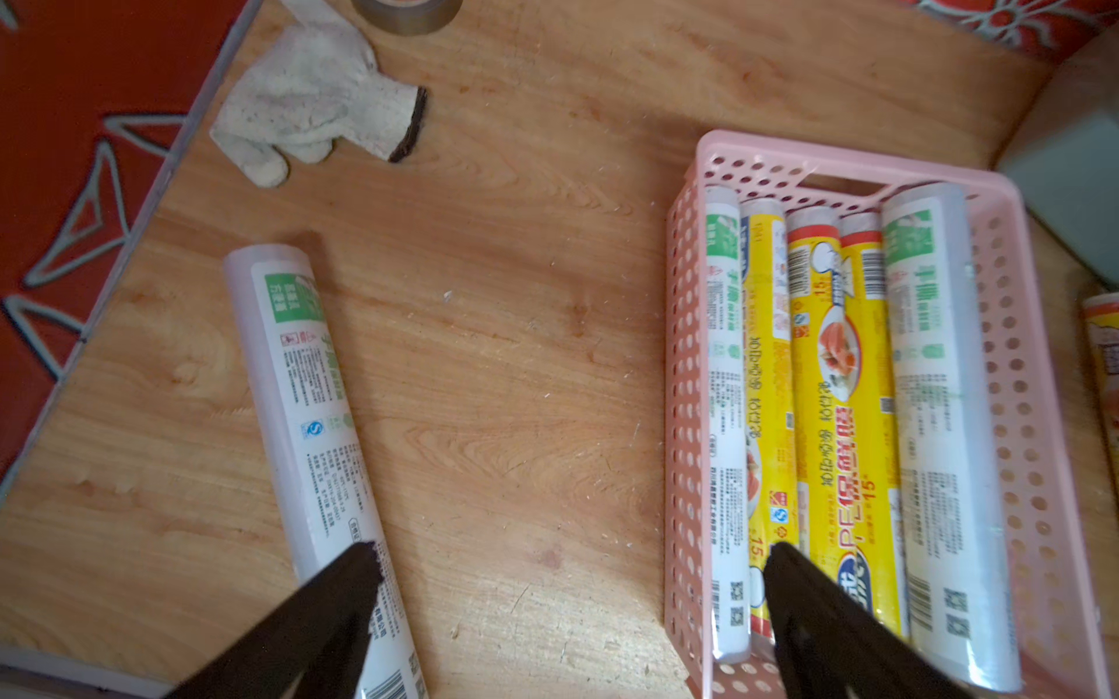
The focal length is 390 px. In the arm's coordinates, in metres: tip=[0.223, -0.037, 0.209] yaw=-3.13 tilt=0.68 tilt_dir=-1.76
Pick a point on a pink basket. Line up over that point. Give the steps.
Pink basket: at (683, 424)
Where the gripper would land: (522, 467)
Offset right in the image ≈ 0.108 m
Offset up in the image ≈ 0.030 m
Image right, in the arm's axes = (cos(yaw), sin(yaw)) = (cos(-3.13), sin(-3.13)) = (-1.000, -0.012)
Image up, in the arm's axes = (-sin(yaw), cos(yaw)) = (0.012, -1.000)
Move = offset right × image right + offset up × image up = 0.108 × (-1.000, -0.012) + 0.030 × (0.012, -1.000) = (-0.108, -0.031) m
New position = tip + move = (0.223, -0.037) + (-0.108, -0.031) = (0.115, -0.068) m
Length of the move = √((-0.108)² + (-0.031)²) = 0.112 m
Lined up before the move (within 0.02 m)? 0.112 ≥ 0.02, so no
